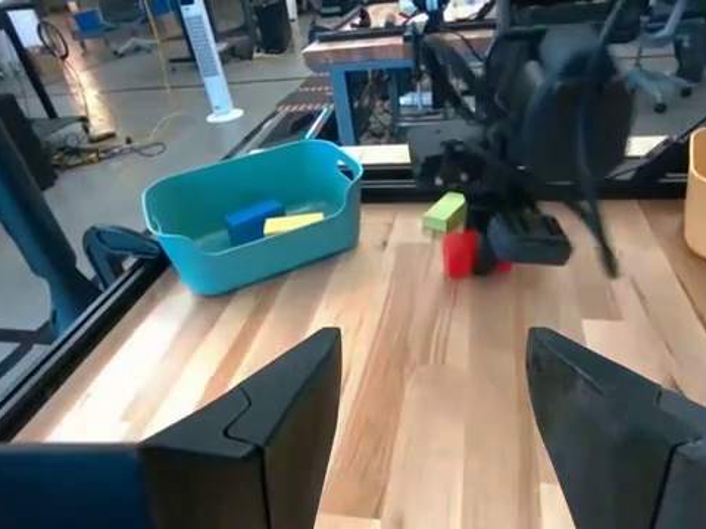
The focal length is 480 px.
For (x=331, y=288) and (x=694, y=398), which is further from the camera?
(x=331, y=288)

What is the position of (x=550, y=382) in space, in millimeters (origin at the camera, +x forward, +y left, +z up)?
(90, -39, -23)

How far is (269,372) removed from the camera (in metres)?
0.082

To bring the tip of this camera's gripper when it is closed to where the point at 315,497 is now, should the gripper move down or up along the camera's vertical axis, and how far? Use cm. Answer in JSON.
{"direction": "down", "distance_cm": 2.2}

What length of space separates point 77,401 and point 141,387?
49 millimetres

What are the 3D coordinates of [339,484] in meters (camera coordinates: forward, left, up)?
(0.289, 0.008, -0.134)

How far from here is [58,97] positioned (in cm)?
434.9

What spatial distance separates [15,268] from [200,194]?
240.0 centimetres

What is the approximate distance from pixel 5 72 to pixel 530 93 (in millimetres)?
4690

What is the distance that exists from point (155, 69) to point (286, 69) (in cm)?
131.6

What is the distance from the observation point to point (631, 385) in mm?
72

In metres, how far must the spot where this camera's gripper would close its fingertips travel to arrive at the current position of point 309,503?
0.043

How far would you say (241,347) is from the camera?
40.5cm

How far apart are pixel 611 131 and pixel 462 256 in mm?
198

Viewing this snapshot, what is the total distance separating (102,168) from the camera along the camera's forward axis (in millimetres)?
3400

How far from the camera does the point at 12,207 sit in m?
1.637

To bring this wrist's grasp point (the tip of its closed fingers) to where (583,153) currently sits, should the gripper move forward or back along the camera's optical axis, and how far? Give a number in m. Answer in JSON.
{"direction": "forward", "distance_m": 0.143}

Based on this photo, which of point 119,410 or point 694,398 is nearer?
point 694,398

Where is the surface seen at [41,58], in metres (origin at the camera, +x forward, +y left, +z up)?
(4.190, 2.574, 1.719)

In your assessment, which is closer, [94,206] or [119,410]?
[119,410]

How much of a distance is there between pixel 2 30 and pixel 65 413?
173.07 inches

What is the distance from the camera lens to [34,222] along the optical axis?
1686 mm

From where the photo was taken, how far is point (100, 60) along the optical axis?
5.154m

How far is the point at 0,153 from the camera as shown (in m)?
1.566

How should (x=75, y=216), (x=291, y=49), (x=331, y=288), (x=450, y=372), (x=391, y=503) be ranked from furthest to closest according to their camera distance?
(x=291, y=49) > (x=75, y=216) > (x=331, y=288) > (x=450, y=372) > (x=391, y=503)

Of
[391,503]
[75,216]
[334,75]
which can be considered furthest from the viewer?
[75,216]

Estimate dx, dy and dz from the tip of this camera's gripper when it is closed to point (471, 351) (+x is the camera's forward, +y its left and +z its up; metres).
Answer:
(0.251, -0.071, -0.047)
